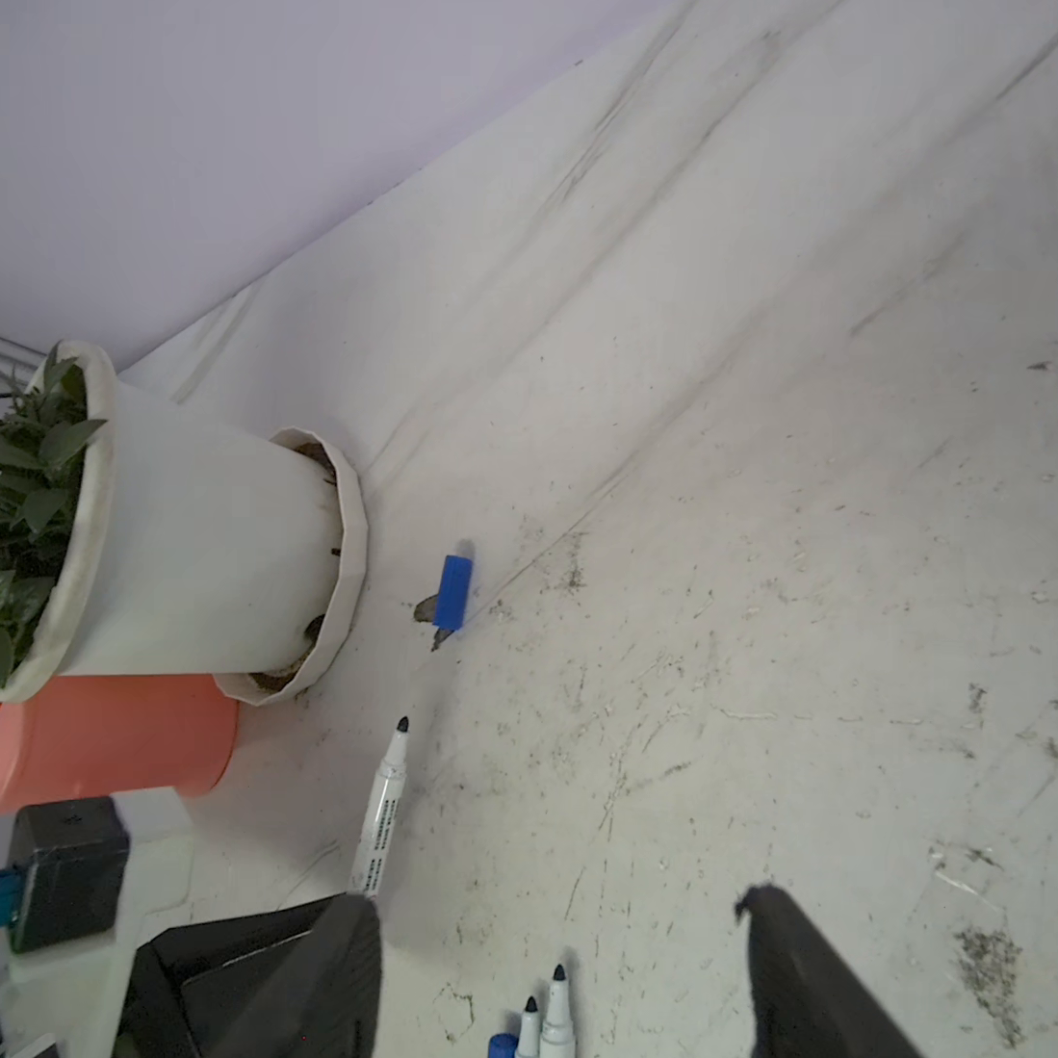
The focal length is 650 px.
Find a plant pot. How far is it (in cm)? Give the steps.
Position in the image: (201, 560)
Edges: (73, 529), (335, 584)
Apparent span = √((335 - 73)² + (584 - 529)²) = 268 px
Physical span ≈ 13.3 cm
Depth = focal length × physical span / apparent span = 650 × 13.3 / 268 = 32.3 cm
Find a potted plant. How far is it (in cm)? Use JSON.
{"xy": [86, 532], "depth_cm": 26.6}
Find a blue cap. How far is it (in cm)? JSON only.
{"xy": [503, 1045], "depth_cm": 26.2}
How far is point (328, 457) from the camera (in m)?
0.404
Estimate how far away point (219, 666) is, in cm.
36.5
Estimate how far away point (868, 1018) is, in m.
0.069
